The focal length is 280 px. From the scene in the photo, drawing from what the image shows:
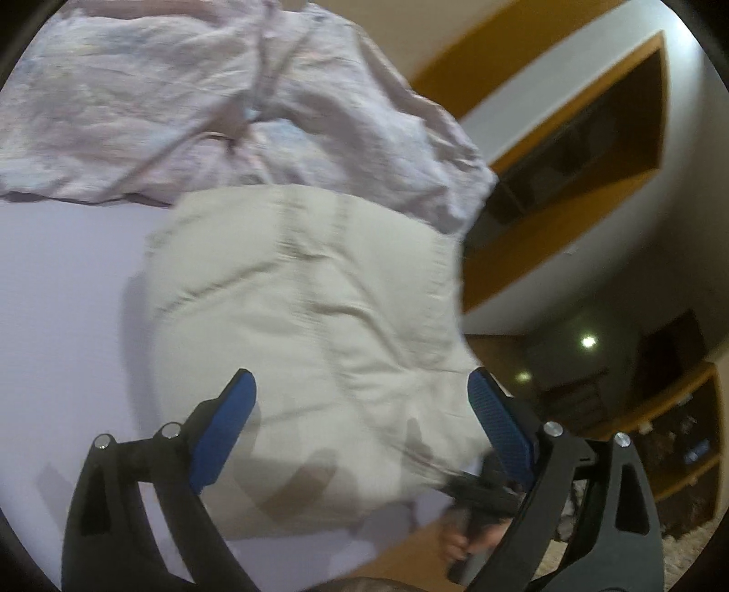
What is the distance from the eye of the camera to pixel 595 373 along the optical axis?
84.17 inches

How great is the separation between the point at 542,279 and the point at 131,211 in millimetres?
1946

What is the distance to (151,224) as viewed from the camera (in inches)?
11.22

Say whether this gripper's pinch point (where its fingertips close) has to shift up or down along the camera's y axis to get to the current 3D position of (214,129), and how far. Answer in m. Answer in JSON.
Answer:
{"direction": "up", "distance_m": 0.282}

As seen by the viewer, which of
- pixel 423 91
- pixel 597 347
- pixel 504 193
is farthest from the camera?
pixel 597 347

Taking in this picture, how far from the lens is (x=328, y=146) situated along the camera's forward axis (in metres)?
0.41

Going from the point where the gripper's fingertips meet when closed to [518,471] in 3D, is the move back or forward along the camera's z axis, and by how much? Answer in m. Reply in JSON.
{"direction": "back", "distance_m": 0.066}

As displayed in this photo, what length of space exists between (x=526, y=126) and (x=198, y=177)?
779 mm

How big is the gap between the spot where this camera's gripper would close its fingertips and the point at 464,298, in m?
1.72

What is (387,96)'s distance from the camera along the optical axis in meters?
0.40

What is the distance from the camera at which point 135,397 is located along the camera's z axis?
172 mm

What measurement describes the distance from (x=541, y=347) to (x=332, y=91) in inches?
130.02

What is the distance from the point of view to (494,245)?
1597 mm

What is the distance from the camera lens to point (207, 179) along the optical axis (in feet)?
1.11

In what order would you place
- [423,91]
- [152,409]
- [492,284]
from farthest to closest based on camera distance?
[492,284]
[423,91]
[152,409]

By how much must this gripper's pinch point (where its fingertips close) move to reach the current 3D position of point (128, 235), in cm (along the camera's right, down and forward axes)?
(-28.8, -11.0, 11.7)

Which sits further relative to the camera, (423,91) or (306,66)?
(423,91)

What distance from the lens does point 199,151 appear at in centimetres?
30.9

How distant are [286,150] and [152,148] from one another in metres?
0.20

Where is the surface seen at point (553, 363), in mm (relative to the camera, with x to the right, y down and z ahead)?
(2155, 747, 2570)

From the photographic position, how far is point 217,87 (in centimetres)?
25.9

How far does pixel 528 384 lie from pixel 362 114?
10.426ft

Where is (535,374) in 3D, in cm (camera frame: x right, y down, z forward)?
(199.1, 89.7, 271.4)

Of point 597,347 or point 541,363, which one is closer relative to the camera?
point 597,347

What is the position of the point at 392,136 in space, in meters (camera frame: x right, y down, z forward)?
(0.049, -0.267, 0.410)

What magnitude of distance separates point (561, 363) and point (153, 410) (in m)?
3.40

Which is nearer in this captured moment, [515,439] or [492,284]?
[515,439]
